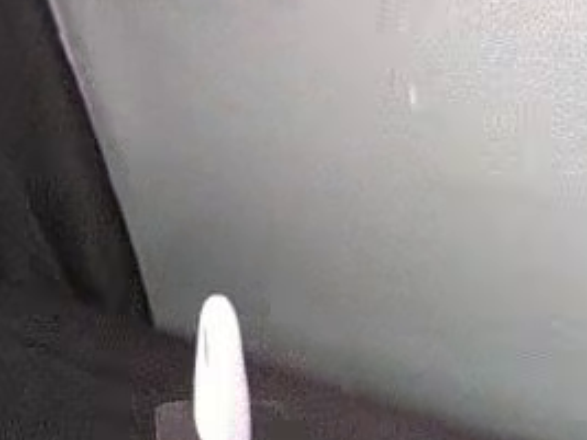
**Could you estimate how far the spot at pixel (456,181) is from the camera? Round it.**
31 inches.

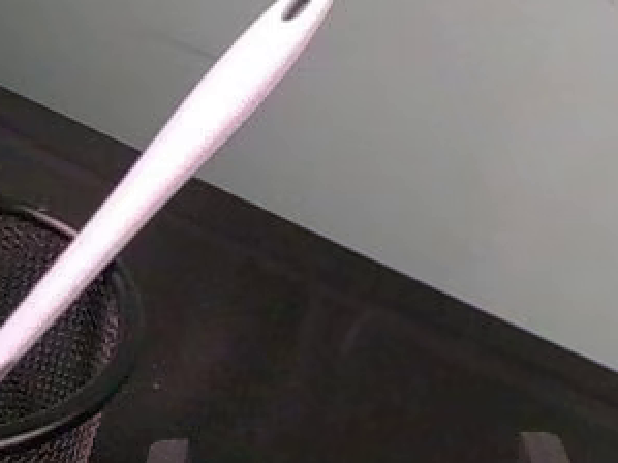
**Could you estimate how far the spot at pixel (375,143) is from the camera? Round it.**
29 inches.

